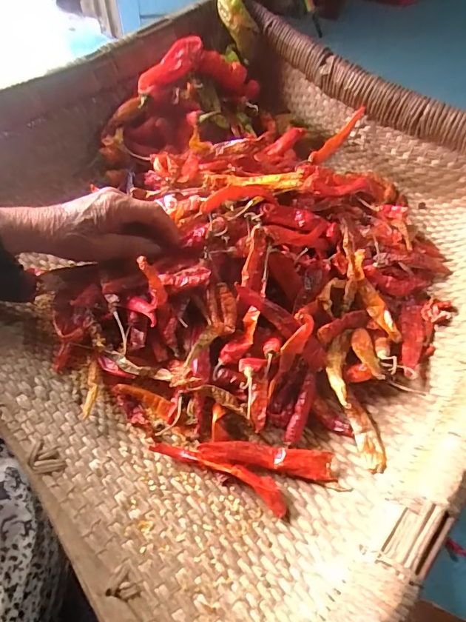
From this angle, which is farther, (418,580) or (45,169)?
(45,169)

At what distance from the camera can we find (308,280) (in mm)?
397

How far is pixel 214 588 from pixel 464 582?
1.856ft

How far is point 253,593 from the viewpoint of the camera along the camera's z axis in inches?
11.62

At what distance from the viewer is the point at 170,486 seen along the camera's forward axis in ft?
1.117

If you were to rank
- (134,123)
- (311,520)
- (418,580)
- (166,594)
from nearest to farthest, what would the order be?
(418,580) < (166,594) < (311,520) < (134,123)

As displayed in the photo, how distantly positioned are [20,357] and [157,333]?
128mm

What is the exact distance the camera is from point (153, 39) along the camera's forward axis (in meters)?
0.584

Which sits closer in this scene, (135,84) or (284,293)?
(284,293)

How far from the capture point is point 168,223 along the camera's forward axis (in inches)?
15.33

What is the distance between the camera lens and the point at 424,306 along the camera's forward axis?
423 mm

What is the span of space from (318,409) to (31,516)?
25.1 cm

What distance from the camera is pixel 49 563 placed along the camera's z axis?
0.331 metres

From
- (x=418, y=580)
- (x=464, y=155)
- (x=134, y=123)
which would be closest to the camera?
(x=418, y=580)

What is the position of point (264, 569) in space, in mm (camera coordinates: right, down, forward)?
(23, 192, 306)

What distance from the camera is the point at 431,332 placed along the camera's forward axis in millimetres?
405

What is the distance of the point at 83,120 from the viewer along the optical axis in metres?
0.528

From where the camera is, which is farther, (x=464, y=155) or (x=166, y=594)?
(x=464, y=155)

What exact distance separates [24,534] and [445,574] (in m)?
0.650

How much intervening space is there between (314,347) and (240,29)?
0.483 m

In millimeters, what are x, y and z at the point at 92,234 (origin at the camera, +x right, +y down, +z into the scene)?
(-126, -69, 370)

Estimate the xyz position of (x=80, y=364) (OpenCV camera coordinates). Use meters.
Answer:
(-0.146, 0.051, 0.396)

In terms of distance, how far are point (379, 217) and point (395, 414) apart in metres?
0.235
